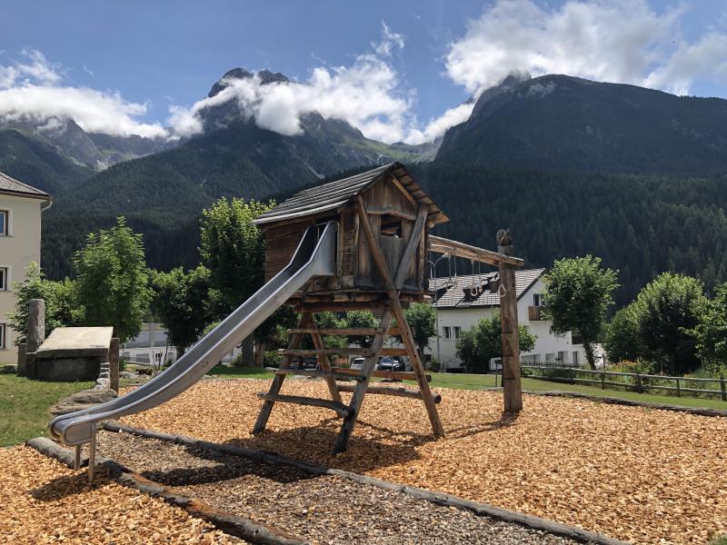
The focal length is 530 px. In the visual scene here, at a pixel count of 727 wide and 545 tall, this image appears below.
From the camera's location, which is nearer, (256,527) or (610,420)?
(256,527)

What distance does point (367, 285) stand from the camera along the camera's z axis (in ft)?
32.7

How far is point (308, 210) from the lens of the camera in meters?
10.4

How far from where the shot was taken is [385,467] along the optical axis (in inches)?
334

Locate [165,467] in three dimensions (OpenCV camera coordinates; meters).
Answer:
(-3.12, 3.08, 8.31)

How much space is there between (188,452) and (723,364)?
1066 inches

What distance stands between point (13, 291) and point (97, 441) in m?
30.9

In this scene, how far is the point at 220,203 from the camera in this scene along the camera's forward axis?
3186 centimetres

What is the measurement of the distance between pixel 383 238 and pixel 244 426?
5.34 metres

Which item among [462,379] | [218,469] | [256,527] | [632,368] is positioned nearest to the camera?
[256,527]

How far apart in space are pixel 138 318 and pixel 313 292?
2262 centimetres

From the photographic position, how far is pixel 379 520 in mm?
5961

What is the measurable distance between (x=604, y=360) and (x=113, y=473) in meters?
57.3

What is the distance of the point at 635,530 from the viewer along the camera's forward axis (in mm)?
5895

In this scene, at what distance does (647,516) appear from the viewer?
20.7 feet

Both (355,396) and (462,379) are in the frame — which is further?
(462,379)

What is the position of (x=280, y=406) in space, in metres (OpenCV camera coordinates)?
(-2.27, 3.66, 14.36)

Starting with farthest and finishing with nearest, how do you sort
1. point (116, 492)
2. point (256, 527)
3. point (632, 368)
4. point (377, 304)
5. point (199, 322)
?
point (199, 322), point (632, 368), point (377, 304), point (116, 492), point (256, 527)

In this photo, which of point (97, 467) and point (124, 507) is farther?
point (97, 467)

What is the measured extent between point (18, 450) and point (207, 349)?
467 centimetres

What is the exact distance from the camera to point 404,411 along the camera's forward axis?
541 inches

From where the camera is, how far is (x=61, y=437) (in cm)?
695

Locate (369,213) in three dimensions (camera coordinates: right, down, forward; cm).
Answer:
(11, -114, 1011)
